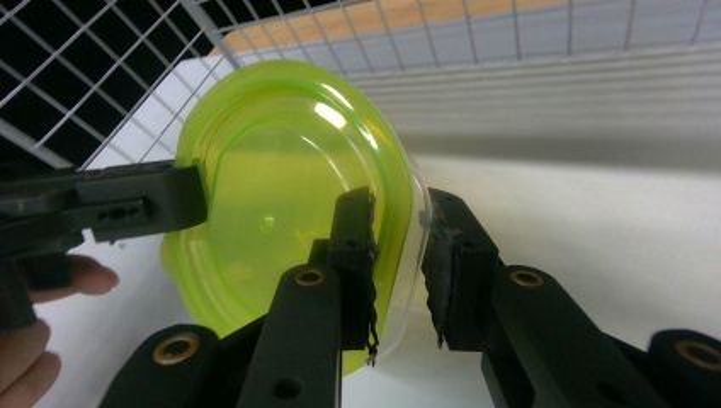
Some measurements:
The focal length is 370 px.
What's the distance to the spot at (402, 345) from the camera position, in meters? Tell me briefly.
Roughly 0.164 m.
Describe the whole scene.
A black gripper is holding the edge of a clear plastic container with a translucent yellow-green lid. Another black gripper part touches the lid from the left, with a person's fingers below it. Behind them are a pale surface and a wire grid.
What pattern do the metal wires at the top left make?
A grid of crossing wires
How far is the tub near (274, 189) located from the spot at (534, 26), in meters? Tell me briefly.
About 0.199 m, straight-line.
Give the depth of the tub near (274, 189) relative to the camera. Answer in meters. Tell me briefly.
About 0.130 m from the camera.
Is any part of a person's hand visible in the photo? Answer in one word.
Yes
